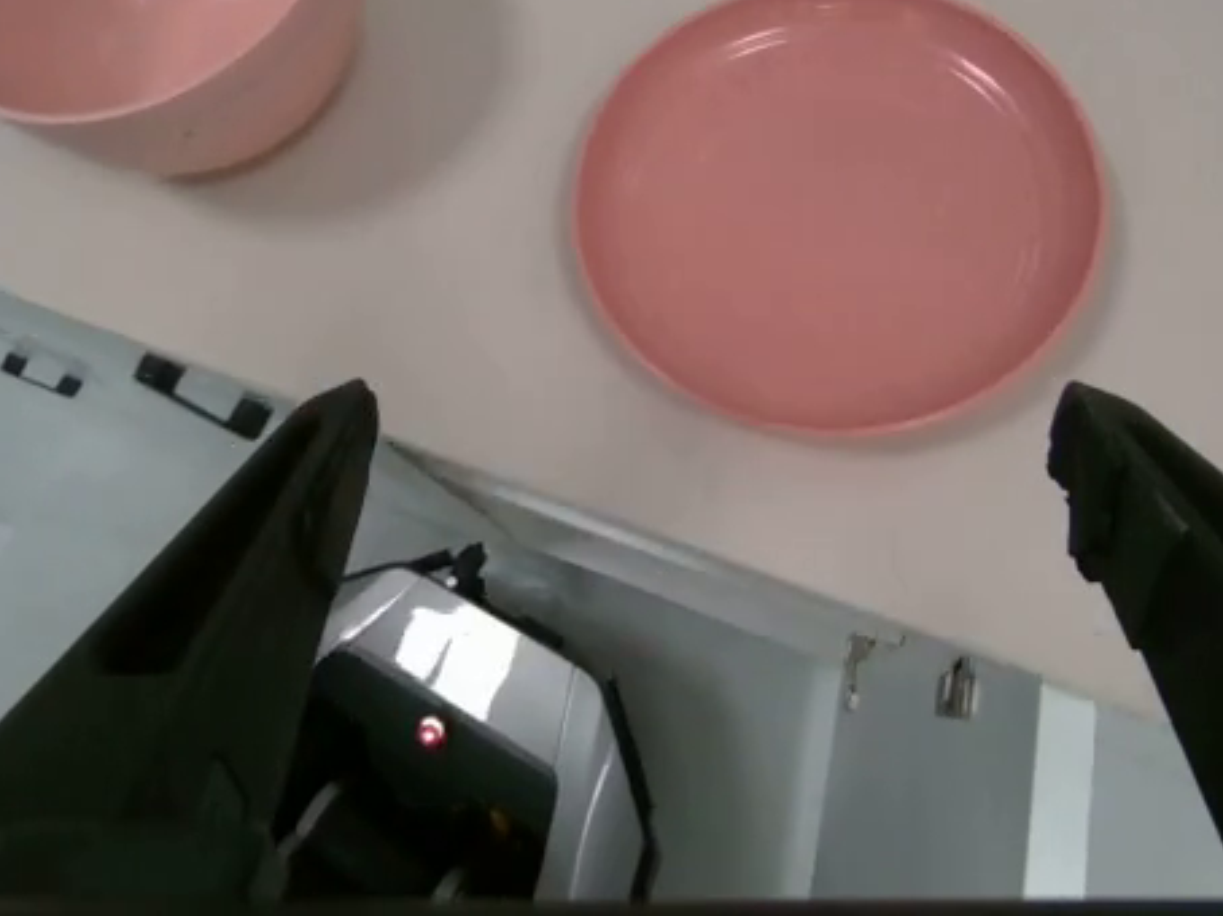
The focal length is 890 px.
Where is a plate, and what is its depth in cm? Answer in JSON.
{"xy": [841, 200], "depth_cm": 30.9}
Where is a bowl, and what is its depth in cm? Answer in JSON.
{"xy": [141, 44], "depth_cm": 35.8}
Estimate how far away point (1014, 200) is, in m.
0.29
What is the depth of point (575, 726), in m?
0.83
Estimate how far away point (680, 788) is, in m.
0.99
